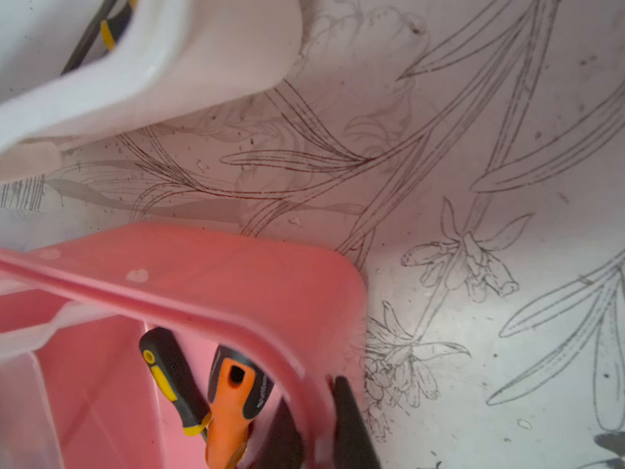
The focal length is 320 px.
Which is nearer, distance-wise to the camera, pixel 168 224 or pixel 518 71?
pixel 518 71

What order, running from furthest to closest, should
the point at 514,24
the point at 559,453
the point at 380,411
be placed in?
1. the point at 380,411
2. the point at 559,453
3. the point at 514,24

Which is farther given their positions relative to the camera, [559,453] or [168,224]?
[168,224]

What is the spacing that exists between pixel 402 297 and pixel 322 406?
0.070m

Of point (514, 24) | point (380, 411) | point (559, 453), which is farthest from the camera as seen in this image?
point (380, 411)

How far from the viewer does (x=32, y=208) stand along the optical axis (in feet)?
0.741

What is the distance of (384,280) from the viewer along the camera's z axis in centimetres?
13.6

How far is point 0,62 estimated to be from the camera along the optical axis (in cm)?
19.8

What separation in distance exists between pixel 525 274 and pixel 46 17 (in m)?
0.261

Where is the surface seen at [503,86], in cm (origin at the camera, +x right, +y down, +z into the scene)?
(6.2, -4.5, 10.1)

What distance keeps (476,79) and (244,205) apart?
0.348 ft

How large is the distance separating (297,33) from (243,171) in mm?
59

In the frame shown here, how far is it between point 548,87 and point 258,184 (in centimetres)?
11.3

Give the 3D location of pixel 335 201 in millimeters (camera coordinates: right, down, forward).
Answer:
(10, -13, 135)

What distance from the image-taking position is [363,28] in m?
0.112

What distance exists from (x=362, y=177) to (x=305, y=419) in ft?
0.271

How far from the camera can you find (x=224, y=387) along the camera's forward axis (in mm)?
146

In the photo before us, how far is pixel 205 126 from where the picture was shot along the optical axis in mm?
150

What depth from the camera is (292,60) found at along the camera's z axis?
12.2 cm

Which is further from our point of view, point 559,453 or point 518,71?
point 559,453

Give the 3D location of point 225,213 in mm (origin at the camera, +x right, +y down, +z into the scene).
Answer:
(-43, -10, 160)

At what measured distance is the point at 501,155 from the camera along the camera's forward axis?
0.351 ft

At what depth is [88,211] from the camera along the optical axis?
0.202 metres
